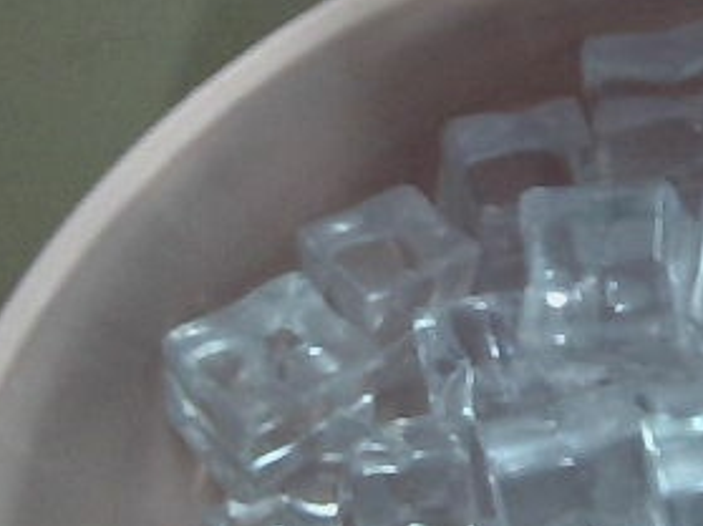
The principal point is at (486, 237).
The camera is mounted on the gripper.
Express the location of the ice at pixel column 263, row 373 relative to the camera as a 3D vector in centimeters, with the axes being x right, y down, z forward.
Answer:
-3.3, 2.0, 17.3
